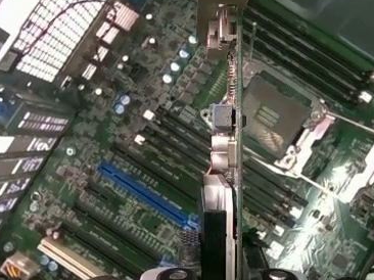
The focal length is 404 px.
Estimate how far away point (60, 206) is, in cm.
35.4
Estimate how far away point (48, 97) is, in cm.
31.8
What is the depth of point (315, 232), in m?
0.350
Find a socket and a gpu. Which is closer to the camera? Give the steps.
Socket: pixel (278, 118), depth ≈ 35.4 cm
Gpu: pixel (227, 148), depth ≈ 14.9 cm
Comparison: 14.9 < 35.4
Answer: gpu
